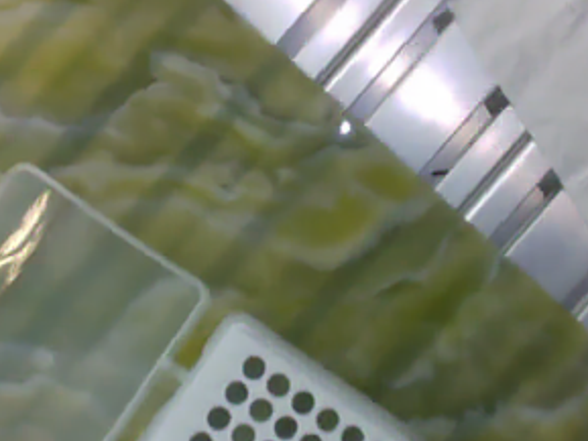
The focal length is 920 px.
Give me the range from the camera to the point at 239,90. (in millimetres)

roughly 371 millimetres

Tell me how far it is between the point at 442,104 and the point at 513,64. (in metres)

roughly 0.034 metres

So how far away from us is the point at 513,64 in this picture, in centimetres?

roughly 38.5 centimetres

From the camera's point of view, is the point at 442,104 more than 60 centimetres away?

nope

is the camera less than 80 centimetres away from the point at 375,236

yep

